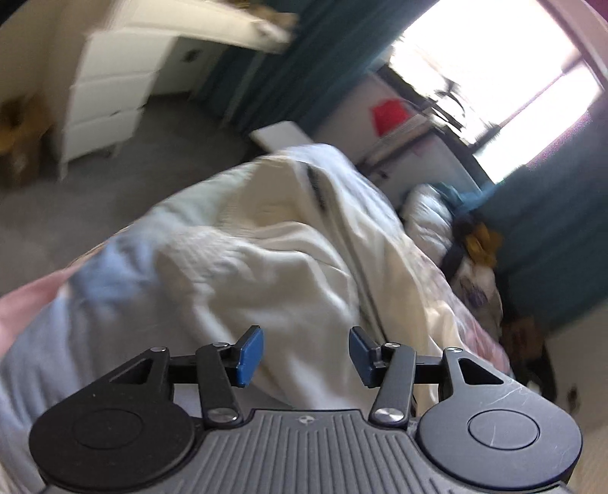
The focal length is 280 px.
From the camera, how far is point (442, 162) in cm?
147.4

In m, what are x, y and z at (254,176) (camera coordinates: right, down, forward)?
(-0.074, -0.123, 0.381)

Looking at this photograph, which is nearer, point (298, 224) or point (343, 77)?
point (298, 224)

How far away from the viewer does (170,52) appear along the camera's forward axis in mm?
1080

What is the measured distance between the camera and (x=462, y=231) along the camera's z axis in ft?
4.192

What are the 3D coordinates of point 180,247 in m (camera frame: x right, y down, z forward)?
(-0.103, -0.013, 0.215)

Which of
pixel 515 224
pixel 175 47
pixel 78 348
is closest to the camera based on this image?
pixel 78 348

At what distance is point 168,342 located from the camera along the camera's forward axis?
197 mm

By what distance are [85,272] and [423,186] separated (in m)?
1.480

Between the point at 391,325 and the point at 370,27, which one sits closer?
the point at 391,325

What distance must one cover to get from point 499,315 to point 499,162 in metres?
0.975

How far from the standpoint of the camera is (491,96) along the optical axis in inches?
49.86

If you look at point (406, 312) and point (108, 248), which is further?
point (406, 312)

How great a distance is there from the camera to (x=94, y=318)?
0.554ft

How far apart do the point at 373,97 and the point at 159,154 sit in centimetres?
120.6

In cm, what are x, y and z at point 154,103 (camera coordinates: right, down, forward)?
(-91.6, -96.5, 131.8)

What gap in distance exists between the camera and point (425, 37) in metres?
1.205

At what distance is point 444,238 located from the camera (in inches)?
48.21

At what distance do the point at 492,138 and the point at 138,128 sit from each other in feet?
6.725

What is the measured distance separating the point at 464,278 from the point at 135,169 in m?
1.582

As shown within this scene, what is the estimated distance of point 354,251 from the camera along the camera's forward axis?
1.265 feet

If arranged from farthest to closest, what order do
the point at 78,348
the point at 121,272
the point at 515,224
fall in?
the point at 515,224 → the point at 121,272 → the point at 78,348

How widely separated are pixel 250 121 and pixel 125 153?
85.5cm
